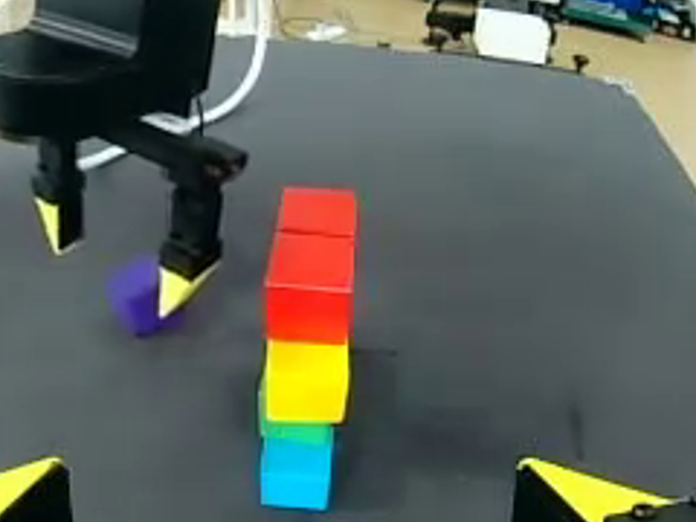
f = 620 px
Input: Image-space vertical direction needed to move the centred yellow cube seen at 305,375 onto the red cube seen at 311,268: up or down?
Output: Up.
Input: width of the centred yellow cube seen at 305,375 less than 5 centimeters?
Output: Yes.
